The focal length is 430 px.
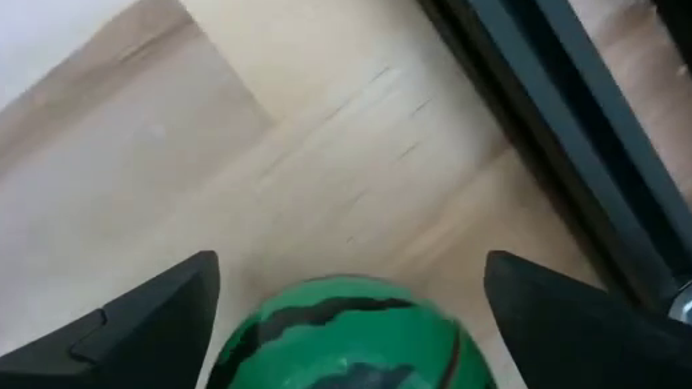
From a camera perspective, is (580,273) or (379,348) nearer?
(379,348)

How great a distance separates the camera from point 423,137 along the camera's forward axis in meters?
0.120

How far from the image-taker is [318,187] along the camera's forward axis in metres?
0.117

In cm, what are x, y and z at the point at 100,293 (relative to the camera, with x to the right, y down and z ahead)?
(-6.6, 2.7, 11.2)

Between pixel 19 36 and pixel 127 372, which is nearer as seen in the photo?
pixel 127 372

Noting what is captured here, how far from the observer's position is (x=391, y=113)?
0.386ft

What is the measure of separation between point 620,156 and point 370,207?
0.207ft

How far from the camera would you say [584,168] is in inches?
4.30

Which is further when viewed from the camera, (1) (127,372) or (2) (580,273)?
(2) (580,273)

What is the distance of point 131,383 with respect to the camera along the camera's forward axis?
0.063 metres

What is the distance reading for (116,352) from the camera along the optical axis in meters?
0.059

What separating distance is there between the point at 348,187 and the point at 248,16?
5.1 cm

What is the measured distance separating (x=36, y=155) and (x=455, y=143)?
10.9 cm

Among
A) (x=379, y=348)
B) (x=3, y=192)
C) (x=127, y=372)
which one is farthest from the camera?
(x=3, y=192)

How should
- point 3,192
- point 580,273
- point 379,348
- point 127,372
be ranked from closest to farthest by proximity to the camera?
1. point 127,372
2. point 379,348
3. point 3,192
4. point 580,273

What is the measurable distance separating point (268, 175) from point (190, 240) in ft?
0.090

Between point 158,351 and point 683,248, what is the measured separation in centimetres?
12.7

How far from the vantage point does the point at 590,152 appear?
108 millimetres

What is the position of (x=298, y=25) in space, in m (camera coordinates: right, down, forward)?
(-0.012, -0.043, 0.110)

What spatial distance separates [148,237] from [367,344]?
65 millimetres

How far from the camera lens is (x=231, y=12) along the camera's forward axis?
10.7 centimetres

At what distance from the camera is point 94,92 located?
0.105 metres

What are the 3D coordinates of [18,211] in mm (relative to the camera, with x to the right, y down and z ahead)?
(-84, 4, 106)
